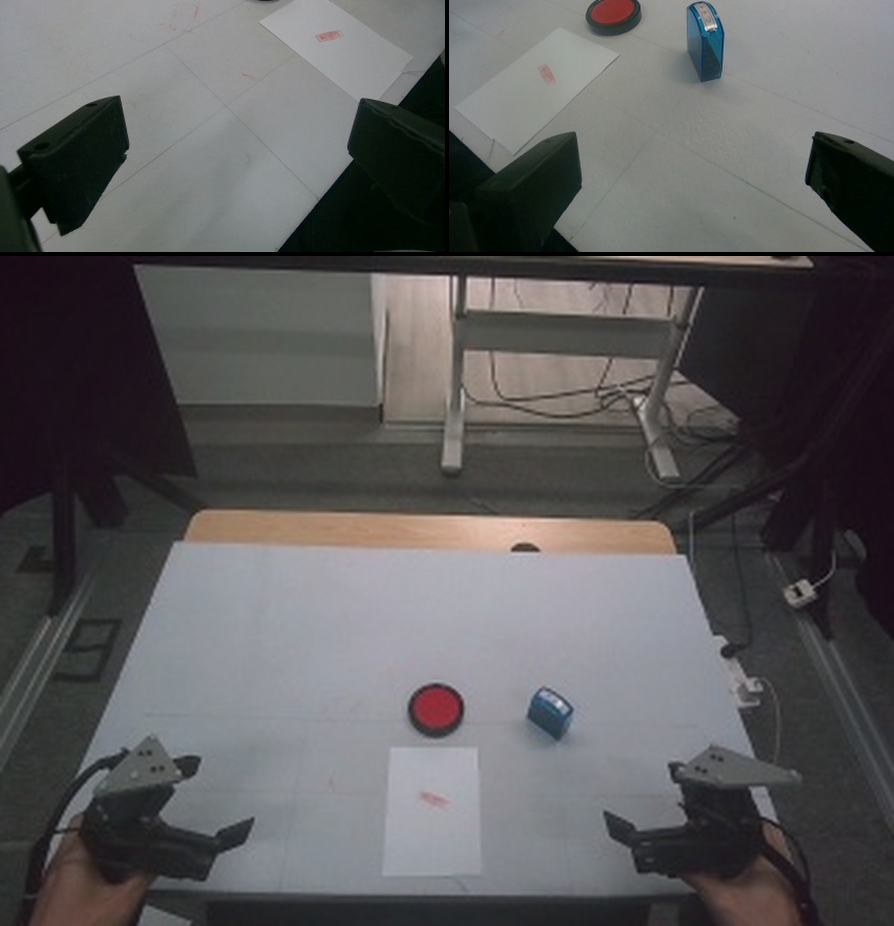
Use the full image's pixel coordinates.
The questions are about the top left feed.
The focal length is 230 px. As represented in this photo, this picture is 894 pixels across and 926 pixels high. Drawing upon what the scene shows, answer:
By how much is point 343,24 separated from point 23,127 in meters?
0.336

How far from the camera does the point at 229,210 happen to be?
16.3 centimetres

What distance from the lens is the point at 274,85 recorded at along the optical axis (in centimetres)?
21.8

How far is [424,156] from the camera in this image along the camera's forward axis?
0.198 ft

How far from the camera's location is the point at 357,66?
0.242m

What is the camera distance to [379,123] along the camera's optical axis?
0.075m

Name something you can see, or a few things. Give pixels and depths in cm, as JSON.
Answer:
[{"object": "paper sheet", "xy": [337, 47], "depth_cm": 25.1}]

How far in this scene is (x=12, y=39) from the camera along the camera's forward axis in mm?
207

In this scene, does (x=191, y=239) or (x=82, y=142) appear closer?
(x=82, y=142)

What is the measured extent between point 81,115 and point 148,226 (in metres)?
0.109

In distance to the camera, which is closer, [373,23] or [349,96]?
[349,96]

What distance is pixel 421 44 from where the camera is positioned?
26.9cm

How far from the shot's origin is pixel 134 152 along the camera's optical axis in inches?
6.84

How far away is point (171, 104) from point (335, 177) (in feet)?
0.489

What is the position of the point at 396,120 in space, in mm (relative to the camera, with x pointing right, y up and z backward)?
(54, 2, -70)

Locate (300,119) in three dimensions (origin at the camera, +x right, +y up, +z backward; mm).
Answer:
(71, 6, -205)

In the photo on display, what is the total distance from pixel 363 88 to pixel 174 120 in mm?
191

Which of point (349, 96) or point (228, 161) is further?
point (349, 96)
